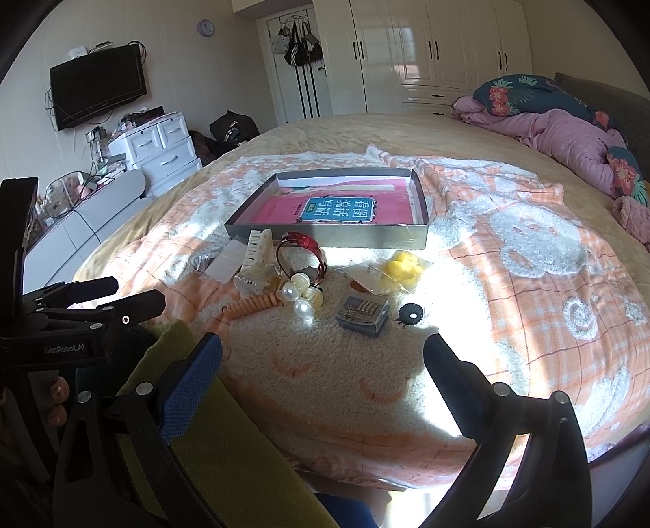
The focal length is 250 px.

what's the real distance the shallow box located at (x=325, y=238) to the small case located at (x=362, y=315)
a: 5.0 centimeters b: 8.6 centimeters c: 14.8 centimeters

c

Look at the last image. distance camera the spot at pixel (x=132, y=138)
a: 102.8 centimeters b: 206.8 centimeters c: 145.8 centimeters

a

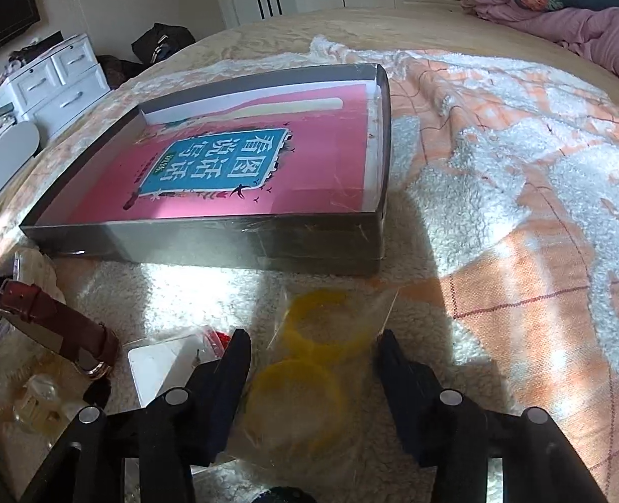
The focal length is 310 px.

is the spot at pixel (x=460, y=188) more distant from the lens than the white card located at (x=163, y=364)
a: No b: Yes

b

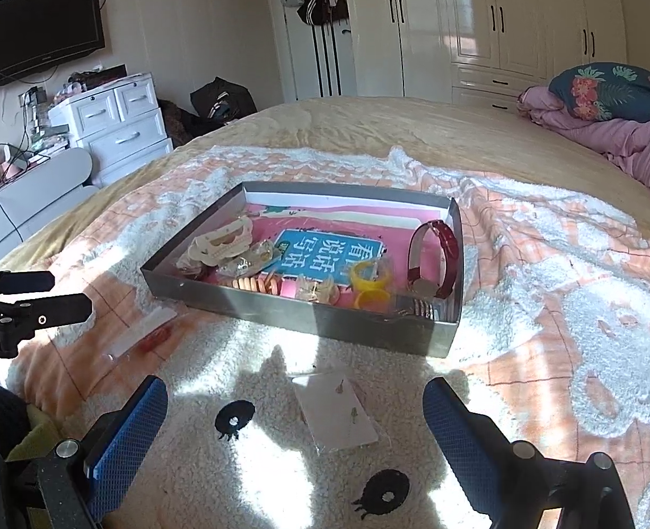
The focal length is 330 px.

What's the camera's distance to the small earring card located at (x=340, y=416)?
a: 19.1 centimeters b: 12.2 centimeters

a

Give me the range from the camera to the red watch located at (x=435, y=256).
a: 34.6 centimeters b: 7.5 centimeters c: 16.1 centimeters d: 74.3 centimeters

a

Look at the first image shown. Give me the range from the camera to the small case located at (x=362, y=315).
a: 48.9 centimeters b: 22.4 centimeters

b

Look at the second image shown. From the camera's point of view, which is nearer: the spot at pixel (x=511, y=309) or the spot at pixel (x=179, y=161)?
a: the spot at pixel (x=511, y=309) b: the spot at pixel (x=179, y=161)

a

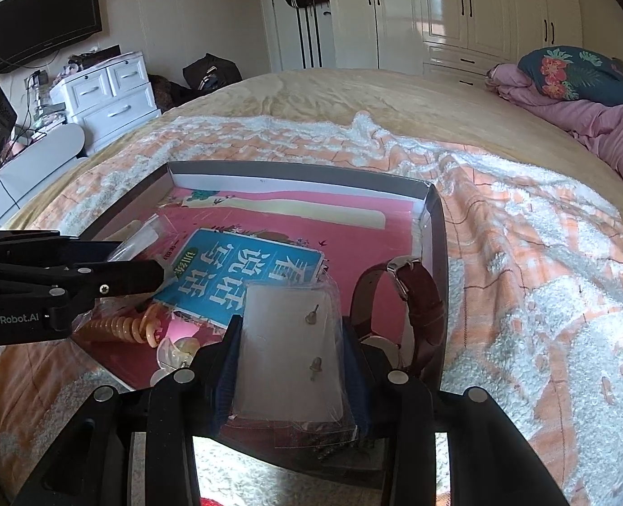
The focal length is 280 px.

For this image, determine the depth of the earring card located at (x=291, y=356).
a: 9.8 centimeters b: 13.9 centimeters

a

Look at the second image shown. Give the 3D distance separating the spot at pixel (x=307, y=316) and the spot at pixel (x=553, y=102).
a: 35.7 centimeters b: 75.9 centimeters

a

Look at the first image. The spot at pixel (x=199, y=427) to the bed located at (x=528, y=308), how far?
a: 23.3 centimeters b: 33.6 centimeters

b

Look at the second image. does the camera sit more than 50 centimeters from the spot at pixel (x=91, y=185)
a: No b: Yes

a

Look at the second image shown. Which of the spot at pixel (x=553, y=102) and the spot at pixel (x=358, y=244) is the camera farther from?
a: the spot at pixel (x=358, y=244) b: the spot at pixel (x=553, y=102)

b

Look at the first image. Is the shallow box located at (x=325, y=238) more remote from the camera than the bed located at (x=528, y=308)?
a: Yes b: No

a

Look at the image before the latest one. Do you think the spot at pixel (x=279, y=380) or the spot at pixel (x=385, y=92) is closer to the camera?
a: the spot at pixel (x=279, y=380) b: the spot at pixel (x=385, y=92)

a

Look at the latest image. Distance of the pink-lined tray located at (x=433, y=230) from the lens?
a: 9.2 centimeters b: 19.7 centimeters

b

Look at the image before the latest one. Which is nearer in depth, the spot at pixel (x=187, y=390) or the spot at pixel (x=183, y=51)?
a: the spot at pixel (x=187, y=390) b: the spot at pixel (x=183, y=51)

a

